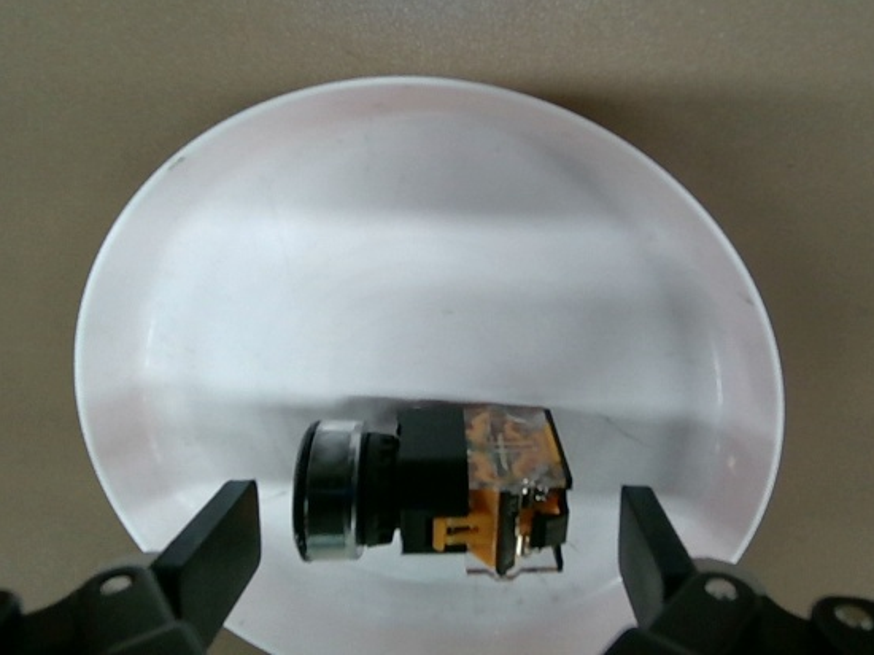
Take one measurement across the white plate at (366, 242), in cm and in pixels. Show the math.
True size ≈ 17.9 cm
Opposite edges: (77, 366), (777, 366)
Size in the image = 777 − 77 = 700 px
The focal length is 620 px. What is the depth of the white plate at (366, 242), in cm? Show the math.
Depth = focal length × true size ÷ size in the image = 620 × 17.9 ÷ 700 = 15.9 cm
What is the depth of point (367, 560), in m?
0.200
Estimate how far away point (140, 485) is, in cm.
18.0
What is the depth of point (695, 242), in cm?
14.6
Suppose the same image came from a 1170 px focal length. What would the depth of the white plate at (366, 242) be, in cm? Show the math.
Depth = focal length × true size ÷ size in the image = 1170 × 17.9 ÷ 700 = 29.9 cm
